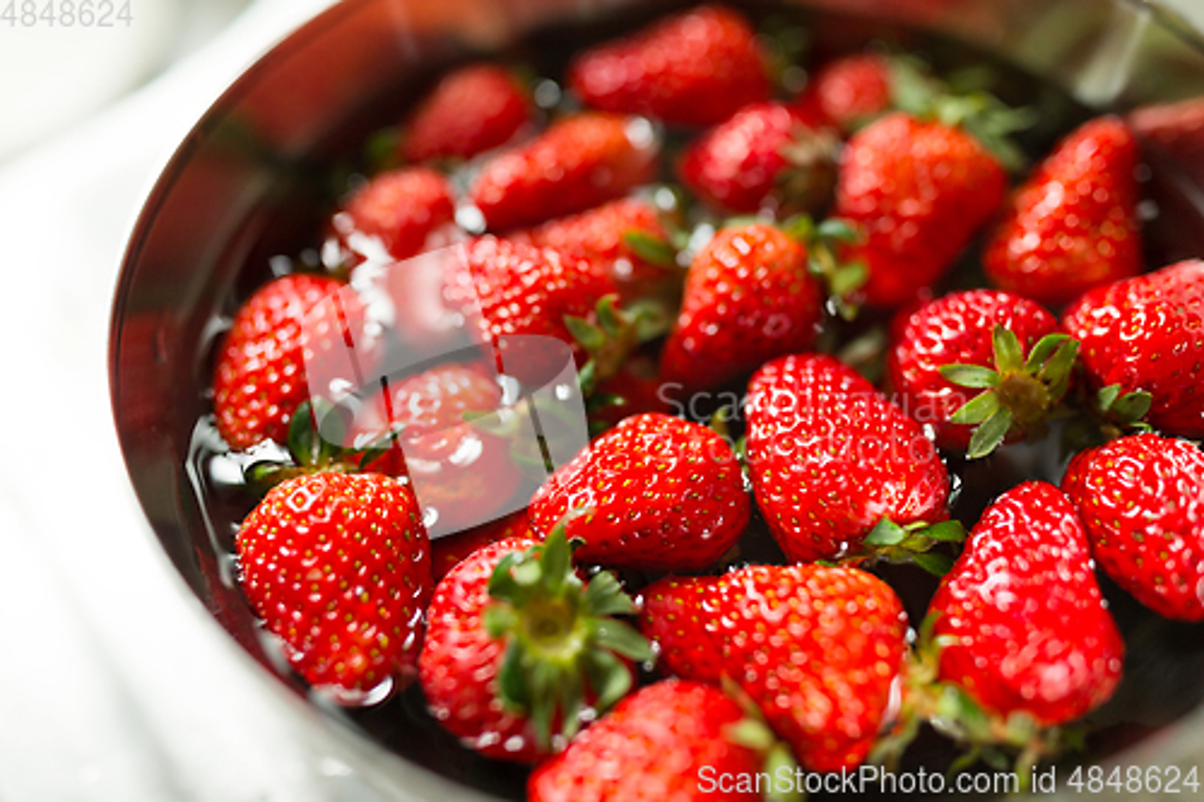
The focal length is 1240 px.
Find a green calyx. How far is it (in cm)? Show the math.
Location: (559, 637)
Endpoints: (543, 543), (576, 730)
Apparent size = √((576 − 543)² + (730 − 543)²) = 190 px
Real size ≈ 2.6 cm
Depth = focal length × real size / apparent size = 1240 × 2.6 / 190 = 17.0 cm
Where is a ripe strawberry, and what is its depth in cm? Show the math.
Location: (791, 649)
Endpoints: (644, 593), (889, 690)
Apparent size = √((889 − 644)² + (690 − 593)²) = 264 px
Real size ≈ 3.7 cm
Depth = focal length × real size / apparent size = 1240 × 3.7 / 264 = 17.4 cm
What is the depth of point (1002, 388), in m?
0.195
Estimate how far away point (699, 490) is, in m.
0.188
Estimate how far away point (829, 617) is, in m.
0.175
